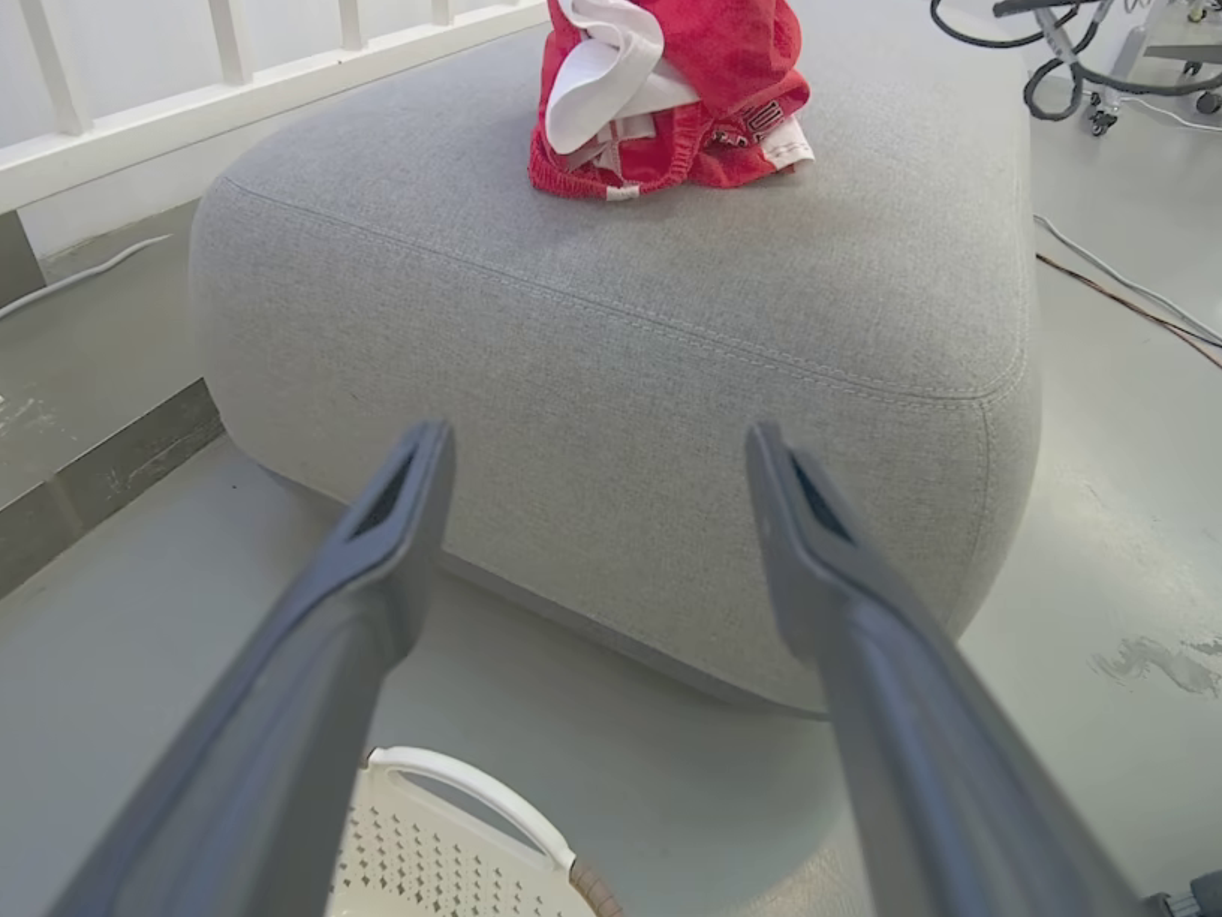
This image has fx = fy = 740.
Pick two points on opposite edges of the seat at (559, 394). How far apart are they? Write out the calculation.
True size ~ 52.4 cm
Endpoints: (249, 455), (1039, 301)
Size in pixels = sqrt((1039 - 249)**2 + (455 - 301)**2) = 805 px
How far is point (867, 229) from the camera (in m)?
0.406
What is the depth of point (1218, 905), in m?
0.315
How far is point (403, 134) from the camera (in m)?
0.467
